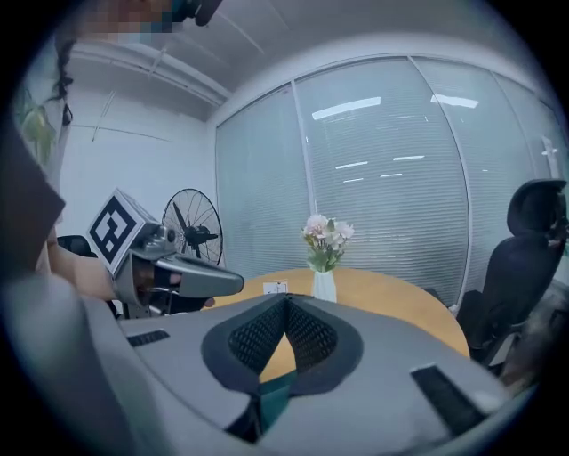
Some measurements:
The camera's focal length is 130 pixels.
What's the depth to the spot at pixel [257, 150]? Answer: 45.7 inches, roughly.
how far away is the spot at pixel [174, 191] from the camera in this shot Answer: It's roughly 48.4 inches from the lens.
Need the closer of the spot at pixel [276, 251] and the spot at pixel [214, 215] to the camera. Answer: The spot at pixel [214, 215] is the nearer one.
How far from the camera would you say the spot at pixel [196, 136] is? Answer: 56.4 inches or so.
